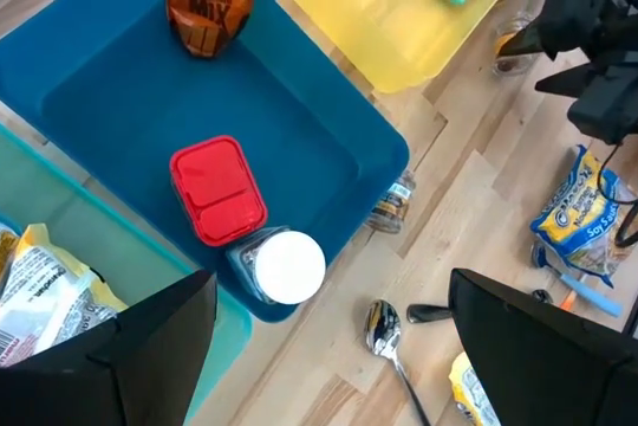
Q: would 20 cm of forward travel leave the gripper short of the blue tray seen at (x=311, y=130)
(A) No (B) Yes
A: (B)
